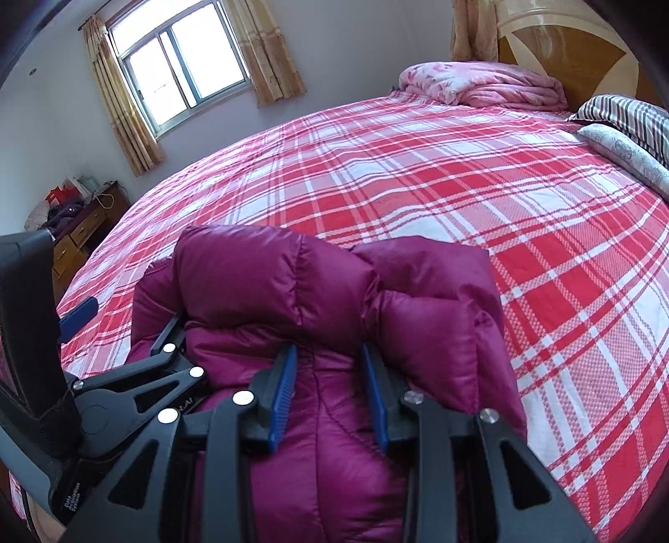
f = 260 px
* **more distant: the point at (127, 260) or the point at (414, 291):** The point at (127, 260).
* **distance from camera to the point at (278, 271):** 11.0cm.
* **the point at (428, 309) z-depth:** 9.7cm.
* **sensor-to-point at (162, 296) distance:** 13.7cm.
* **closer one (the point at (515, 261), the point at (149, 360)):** The point at (149, 360).
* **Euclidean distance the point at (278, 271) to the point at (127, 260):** 49.9cm.
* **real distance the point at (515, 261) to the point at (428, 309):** 11.9cm.
